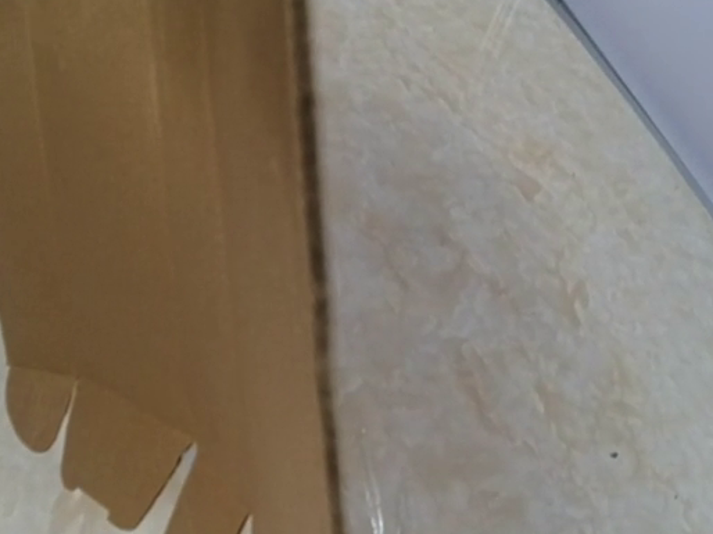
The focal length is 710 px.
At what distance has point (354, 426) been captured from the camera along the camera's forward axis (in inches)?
16.85

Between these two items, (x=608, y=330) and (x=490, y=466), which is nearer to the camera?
(x=490, y=466)

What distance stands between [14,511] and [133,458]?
13.8 centimetres

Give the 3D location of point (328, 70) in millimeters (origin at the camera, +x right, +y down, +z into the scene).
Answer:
(-25, -177, 625)

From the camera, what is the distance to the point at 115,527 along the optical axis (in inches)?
13.99

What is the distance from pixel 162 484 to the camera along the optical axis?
0.26 metres

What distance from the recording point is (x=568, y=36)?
0.77 m

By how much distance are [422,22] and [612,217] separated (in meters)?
0.28

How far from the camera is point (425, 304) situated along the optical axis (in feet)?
1.63

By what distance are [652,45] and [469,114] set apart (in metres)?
0.24

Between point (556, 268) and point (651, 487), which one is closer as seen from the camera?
point (651, 487)

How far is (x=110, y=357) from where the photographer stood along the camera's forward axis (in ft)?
0.90

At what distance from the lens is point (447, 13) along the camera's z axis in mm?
731

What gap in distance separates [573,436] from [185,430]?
292 millimetres

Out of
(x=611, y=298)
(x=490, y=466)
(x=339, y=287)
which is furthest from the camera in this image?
(x=611, y=298)

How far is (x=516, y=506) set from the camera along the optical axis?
1.382ft

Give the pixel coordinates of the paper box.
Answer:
(146, 218)

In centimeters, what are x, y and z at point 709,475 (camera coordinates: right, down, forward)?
(25.4, 14.8, 46.7)
